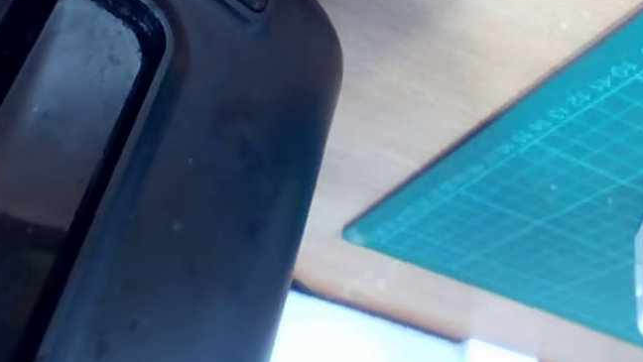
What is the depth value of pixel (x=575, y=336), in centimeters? 61.1 centimeters
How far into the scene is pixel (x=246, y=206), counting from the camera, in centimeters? 22.7 centimeters
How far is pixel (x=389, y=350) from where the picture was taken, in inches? 25.6 inches
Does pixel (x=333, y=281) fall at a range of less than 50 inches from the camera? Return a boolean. true
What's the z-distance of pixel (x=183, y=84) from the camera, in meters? 0.216 meters
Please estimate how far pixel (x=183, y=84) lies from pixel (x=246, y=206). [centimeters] 4.1 centimeters
